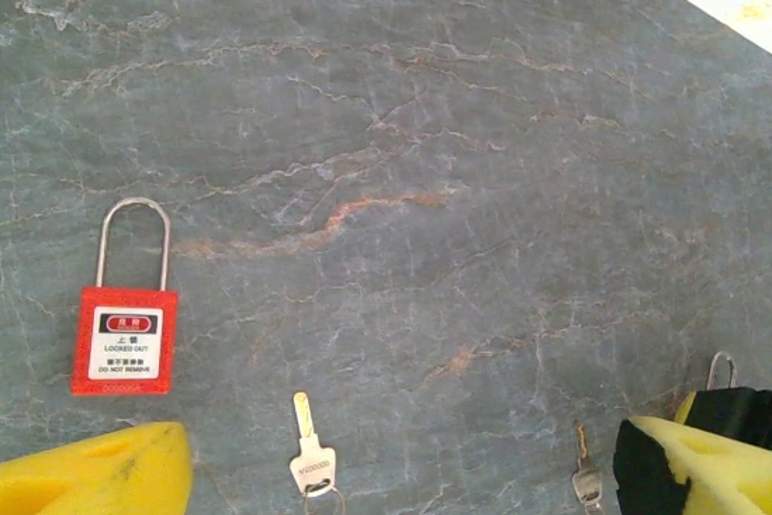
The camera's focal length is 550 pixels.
Query: Write the position of the red padlock relative to the camera as x, y, z, in centimetres, using the axes x right, y down, z forward.
Result: (-11.5, 3.6, 23.7)
Query: Could you estimate the x, y, z coordinates of the key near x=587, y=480 relative to the camera? I'd like them in centimetres, and the axes are x right, y down, z forward.
Result: (12.9, 15.8, 36.6)
